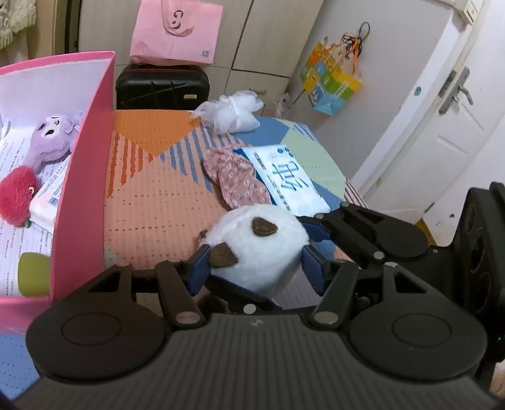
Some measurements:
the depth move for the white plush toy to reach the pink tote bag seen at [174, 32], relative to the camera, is farther
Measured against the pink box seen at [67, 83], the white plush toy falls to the right in the image.
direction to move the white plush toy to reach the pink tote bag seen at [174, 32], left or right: left
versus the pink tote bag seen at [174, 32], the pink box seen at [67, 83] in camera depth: closer
